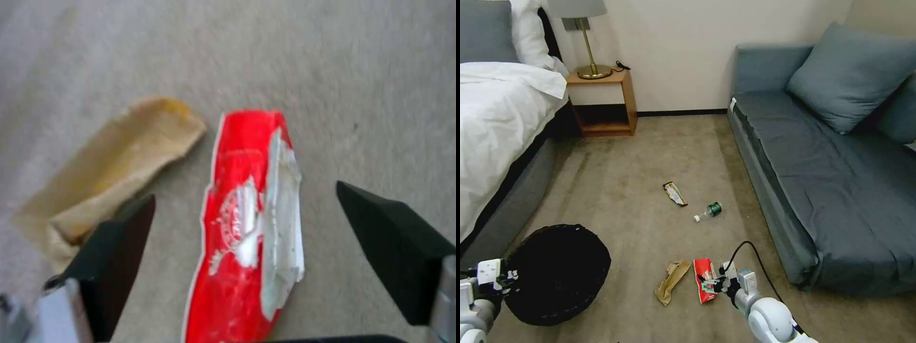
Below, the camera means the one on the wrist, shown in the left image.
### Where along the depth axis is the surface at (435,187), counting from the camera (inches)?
around 7.5 in

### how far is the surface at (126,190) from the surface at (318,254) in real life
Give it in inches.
around 7.0 in

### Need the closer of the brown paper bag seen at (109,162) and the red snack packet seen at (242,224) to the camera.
the red snack packet

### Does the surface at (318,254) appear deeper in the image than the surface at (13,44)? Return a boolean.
false

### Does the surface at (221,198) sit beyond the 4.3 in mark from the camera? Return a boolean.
true

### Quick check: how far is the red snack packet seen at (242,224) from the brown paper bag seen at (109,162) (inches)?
around 5.3 in

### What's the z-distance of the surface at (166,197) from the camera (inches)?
around 9.6 in

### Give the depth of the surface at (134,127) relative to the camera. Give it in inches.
around 8.7 in

